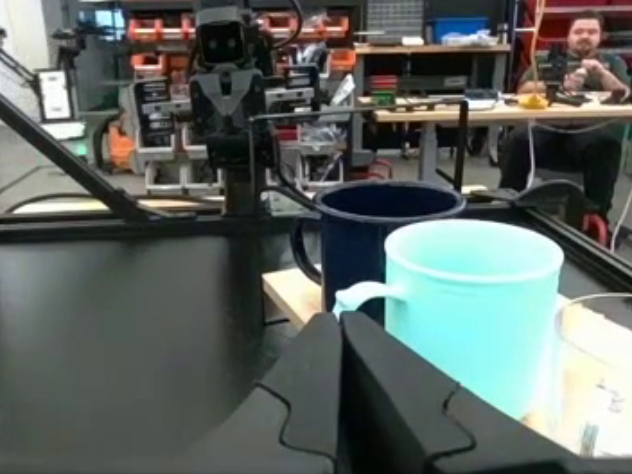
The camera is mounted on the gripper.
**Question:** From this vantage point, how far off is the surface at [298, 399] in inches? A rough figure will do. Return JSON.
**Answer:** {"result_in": 3}

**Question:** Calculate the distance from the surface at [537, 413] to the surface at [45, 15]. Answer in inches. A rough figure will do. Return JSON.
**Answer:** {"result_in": 193}

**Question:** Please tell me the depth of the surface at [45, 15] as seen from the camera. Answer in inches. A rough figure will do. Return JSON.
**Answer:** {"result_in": 170}

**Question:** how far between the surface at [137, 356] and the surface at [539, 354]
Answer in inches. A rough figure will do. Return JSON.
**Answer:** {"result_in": 12}

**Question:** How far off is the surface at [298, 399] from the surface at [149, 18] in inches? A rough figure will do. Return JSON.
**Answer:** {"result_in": 94}

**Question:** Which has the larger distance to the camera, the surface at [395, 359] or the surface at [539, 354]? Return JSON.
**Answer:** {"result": "surface at [539, 354]"}

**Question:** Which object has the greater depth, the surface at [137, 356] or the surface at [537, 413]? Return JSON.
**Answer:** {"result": "surface at [137, 356]"}

